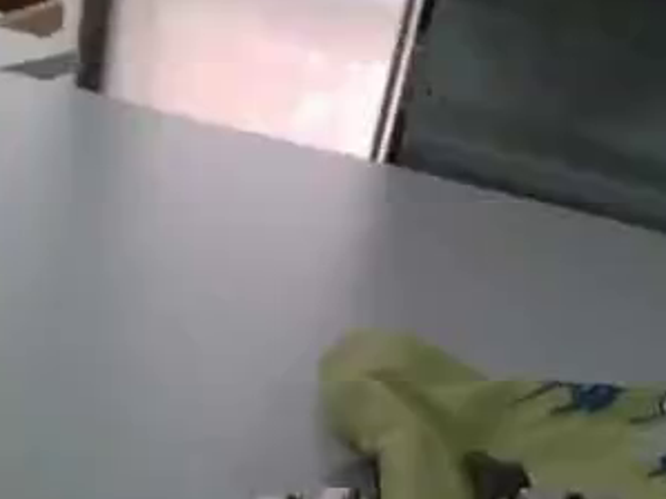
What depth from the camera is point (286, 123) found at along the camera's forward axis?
1.74 metres

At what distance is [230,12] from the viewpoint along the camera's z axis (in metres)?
1.69

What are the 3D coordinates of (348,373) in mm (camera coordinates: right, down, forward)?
(6, 45, 264)

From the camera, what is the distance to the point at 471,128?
1293 mm

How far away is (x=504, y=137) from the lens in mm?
1275

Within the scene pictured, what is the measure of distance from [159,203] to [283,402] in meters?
0.20

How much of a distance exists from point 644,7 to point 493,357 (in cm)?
130.4

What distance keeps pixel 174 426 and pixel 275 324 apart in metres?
0.09

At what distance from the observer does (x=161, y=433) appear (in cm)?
22.7

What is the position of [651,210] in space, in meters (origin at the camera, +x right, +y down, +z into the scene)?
(0.505, -0.062, 1.138)

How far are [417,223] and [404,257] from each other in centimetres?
7.1

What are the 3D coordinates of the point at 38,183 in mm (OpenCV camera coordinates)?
(-156, -34, 405)

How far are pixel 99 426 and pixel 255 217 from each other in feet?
0.73

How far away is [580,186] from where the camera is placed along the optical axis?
1.14m

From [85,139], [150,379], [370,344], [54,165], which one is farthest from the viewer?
[85,139]

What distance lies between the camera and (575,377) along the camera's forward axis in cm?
32.2

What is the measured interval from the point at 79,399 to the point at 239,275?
5.02 inches

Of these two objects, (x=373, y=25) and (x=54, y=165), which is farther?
(x=373, y=25)

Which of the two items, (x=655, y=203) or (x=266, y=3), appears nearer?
(x=655, y=203)

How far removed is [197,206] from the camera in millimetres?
430

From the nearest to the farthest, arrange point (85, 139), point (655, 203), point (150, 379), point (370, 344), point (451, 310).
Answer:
point (150, 379) < point (370, 344) < point (451, 310) < point (85, 139) < point (655, 203)

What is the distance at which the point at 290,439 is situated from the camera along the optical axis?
23.6 centimetres

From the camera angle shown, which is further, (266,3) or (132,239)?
(266,3)
